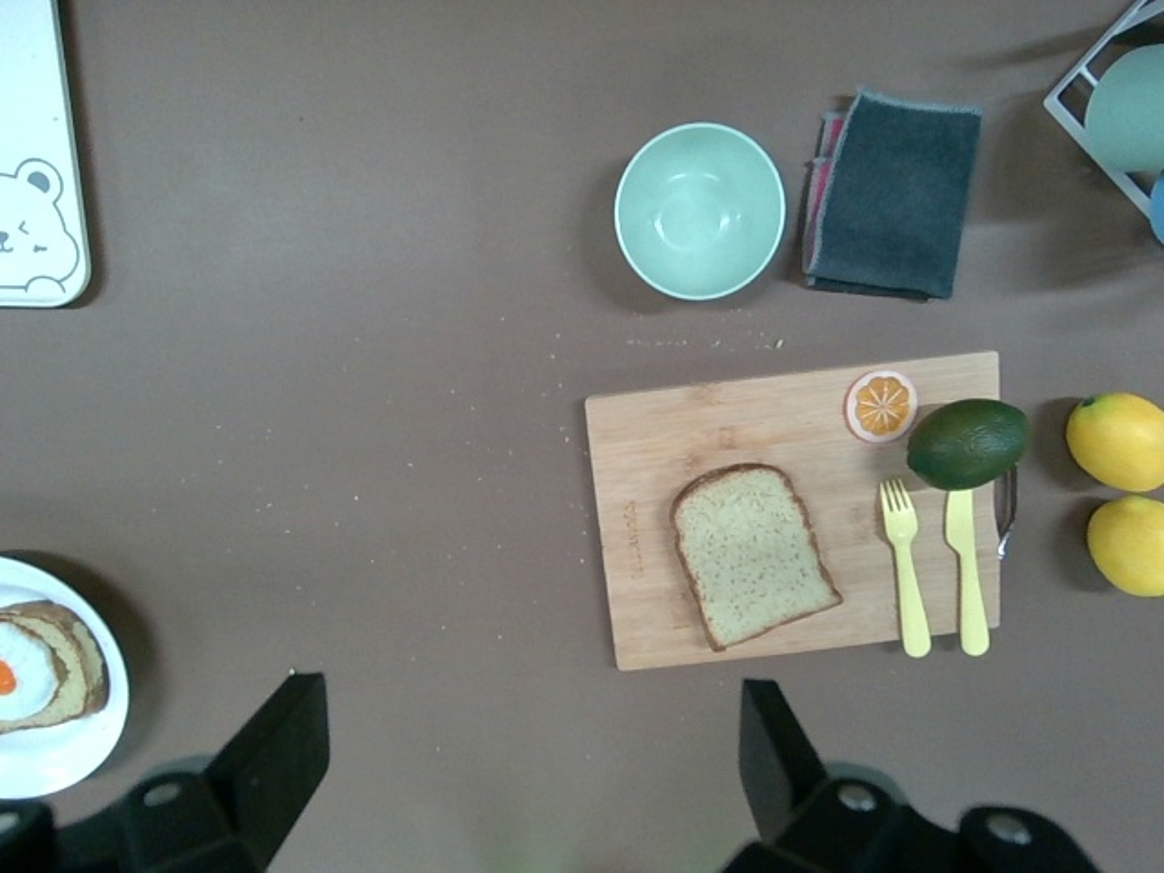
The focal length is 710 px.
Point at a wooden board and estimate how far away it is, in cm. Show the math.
Position in the image: (637, 548)
Endpoints: (789, 375), (820, 650)
Apparent size = √((820 - 789)² + (650 - 375)²) = 277 px
Physical size ≈ 23.8 cm
Distance = focal length · physical size / apparent size = 710 · 23.8 / 277 = 61.0 cm
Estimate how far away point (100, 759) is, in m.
0.60
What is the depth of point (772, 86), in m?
0.53
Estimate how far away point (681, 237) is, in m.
0.54
